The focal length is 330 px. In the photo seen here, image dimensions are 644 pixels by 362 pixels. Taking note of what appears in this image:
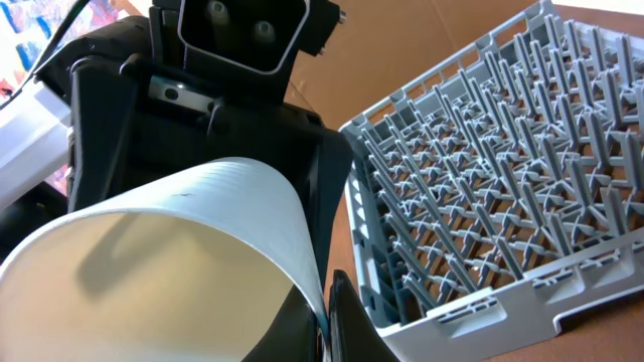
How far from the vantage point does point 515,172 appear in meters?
0.465

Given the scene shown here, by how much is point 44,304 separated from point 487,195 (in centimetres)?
49.2

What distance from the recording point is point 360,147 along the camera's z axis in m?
0.694

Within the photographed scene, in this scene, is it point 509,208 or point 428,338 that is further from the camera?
point 509,208

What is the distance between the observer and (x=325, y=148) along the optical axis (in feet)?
0.514

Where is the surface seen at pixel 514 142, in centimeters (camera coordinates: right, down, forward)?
(30.4, -5.8, 50.3)

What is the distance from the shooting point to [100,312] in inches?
4.03

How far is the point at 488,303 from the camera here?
0.997 ft

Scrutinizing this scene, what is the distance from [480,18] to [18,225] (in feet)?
3.021

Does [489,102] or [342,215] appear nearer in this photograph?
[489,102]

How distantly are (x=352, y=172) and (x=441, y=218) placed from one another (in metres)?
0.191

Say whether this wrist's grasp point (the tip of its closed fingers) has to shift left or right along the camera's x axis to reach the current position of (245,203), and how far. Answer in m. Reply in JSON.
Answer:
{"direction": "left", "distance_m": 0.019}

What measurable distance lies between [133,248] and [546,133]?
21.77 inches

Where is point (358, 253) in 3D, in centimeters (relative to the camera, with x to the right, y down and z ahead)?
(5.2, 9.8, 43.0)

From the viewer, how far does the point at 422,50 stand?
0.799 meters

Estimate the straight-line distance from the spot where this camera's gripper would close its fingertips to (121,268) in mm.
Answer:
68

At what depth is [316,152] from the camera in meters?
0.160

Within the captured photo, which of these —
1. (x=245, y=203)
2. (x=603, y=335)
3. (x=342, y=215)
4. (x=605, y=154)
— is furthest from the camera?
(x=342, y=215)

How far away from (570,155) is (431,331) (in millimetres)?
306

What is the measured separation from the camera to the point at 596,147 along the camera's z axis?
40.1 centimetres

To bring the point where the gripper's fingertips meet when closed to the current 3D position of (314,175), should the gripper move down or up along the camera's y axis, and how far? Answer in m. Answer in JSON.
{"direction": "up", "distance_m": 0.037}

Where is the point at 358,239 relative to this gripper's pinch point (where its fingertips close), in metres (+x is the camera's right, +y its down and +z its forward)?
(0.056, 0.050, 0.365)

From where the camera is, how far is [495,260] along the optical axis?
40.8cm

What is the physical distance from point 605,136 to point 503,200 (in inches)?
5.62

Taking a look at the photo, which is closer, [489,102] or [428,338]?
[428,338]

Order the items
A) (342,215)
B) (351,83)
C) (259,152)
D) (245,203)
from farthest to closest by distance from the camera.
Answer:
1. (351,83)
2. (342,215)
3. (259,152)
4. (245,203)

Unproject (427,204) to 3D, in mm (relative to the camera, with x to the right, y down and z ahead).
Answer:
(148, 34, 447)
